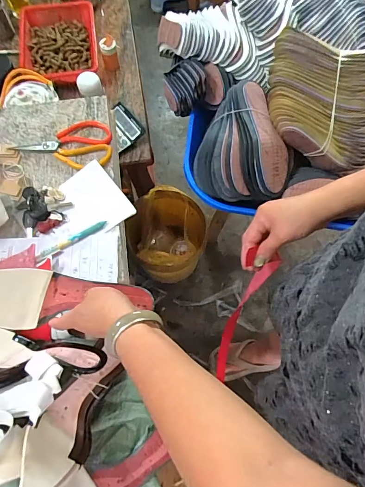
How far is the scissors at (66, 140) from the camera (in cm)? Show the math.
Opposite edges: (10, 149), (111, 134)
Physical size across the line of sight ≈ 19.4 cm
Apparent size = √((111 − 10)² + (149 − 134)²) = 102 px
Focal length ≈ 350 px
Distance = focal length × physical size / apparent size = 350 × 19.4 / 102 = 66.6 cm
